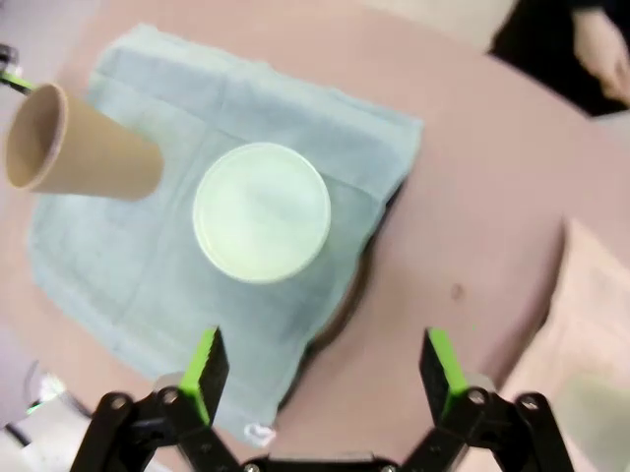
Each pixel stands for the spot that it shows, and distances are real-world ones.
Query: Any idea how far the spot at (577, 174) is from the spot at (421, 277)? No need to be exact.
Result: 20 cm.
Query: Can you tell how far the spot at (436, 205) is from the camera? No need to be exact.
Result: 32 cm.
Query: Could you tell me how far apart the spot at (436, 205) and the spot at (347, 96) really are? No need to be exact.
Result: 14 cm.
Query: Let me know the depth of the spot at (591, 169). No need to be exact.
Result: 30 cm.
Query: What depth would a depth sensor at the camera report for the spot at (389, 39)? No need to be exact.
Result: 33 cm.
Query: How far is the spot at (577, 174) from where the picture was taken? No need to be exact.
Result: 30 cm.
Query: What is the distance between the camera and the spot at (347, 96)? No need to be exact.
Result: 33 cm.
